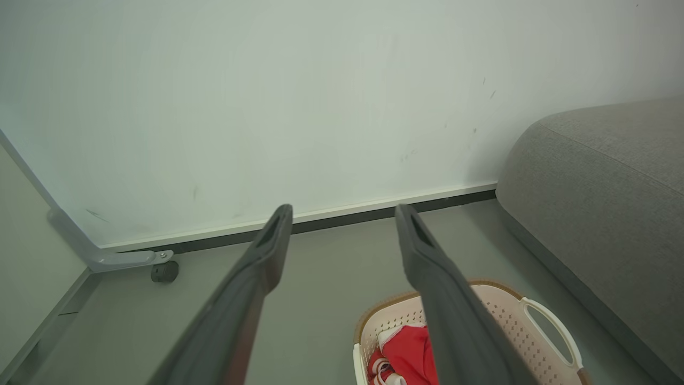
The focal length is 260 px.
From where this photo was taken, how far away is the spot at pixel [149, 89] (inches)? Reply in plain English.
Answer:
I'd estimate 20.3 inches.
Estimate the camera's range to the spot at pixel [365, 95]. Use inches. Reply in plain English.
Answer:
Estimated at 23.8 inches.
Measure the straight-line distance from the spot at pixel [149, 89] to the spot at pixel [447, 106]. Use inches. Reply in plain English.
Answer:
Straight line: 26.6 inches.
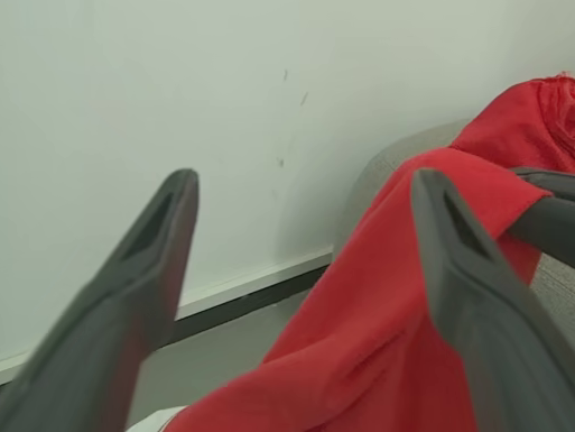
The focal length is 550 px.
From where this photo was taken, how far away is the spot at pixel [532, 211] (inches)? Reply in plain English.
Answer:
I'd estimate 7.6 inches.
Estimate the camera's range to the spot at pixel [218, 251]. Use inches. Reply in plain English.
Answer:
Estimated at 30.8 inches.
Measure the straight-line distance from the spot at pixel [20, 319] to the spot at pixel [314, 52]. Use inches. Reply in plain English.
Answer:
Straight line: 19.3 inches.
